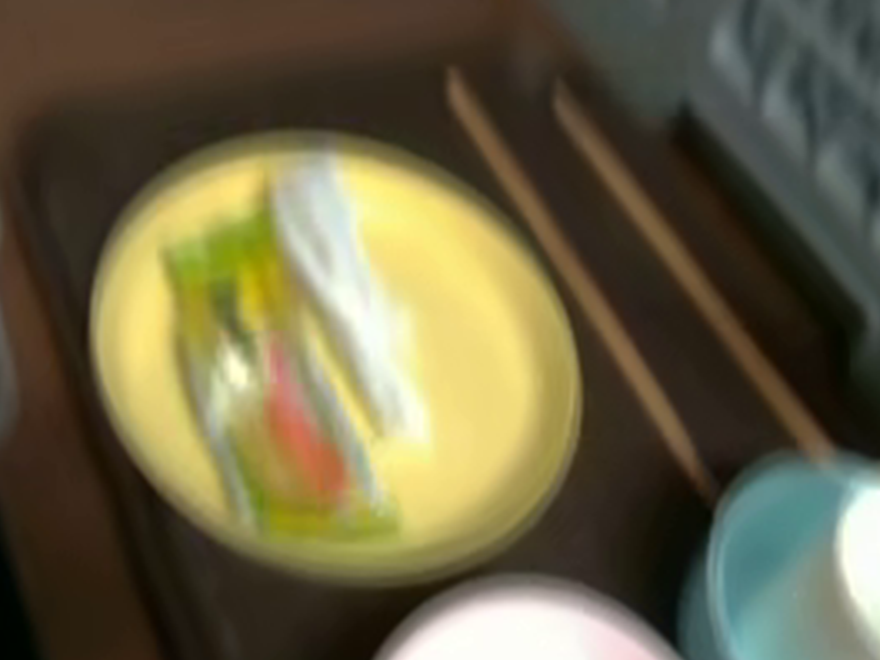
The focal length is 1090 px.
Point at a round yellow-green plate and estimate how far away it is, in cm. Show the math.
Position in the image: (471, 478)
Edges: (95, 358), (575, 358)
Apparent size = 575 - 95 = 480 px
Physical size: about 18.4 cm
Distance = focal length * physical size / apparent size = 1090 * 18.4 / 480 = 41.8 cm
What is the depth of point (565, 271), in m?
0.483
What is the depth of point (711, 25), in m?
0.515
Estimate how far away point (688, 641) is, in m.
0.375
